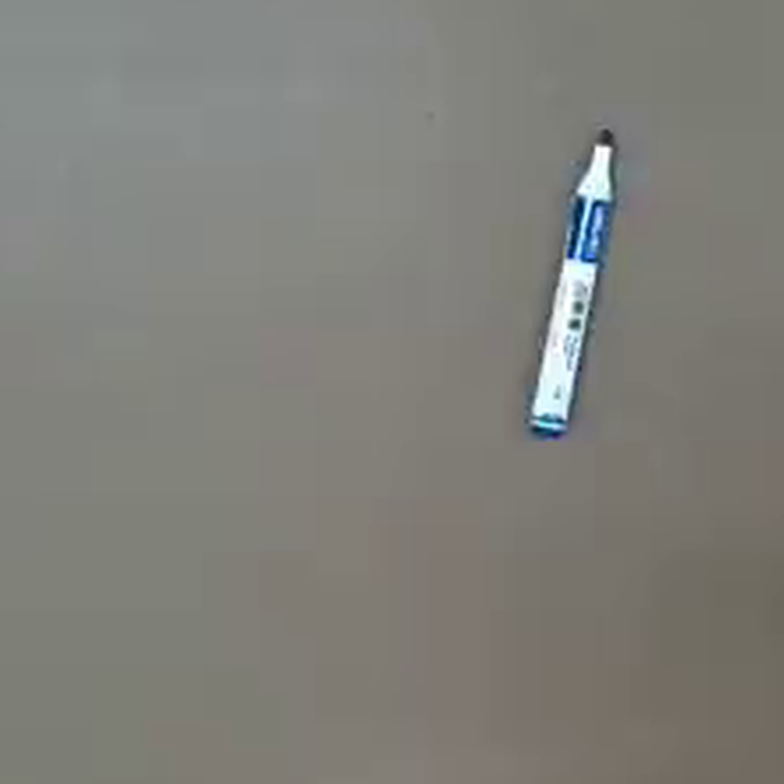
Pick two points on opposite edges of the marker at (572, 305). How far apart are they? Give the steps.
Real span ≈ 13.7 cm
Edges: (546, 436), (608, 131)
Span in the image = √((608 - 546)² + (436 - 131)²) = 311 px
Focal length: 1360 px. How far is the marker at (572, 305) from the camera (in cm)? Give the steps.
Depth = focal length × real span / span in the image = 1360 × 13.7 / 311 = 59.9 cm
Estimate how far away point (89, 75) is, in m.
0.60
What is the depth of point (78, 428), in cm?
62.6
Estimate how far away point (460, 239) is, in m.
0.61
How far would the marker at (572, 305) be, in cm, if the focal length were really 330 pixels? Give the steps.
Depth = focal length × real span / span in the image = 330 × 13.7 / 311 = 14.5 cm
